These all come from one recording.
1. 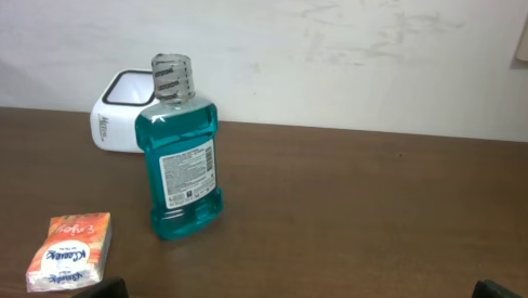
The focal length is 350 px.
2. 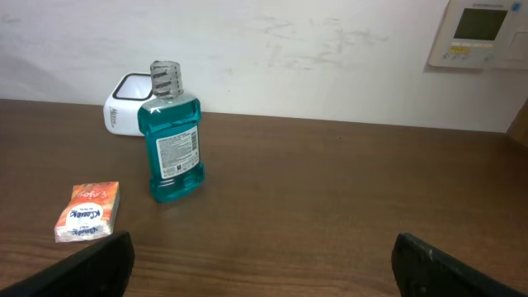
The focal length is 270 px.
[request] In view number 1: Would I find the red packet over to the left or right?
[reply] left
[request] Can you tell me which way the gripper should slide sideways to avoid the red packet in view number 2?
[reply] right
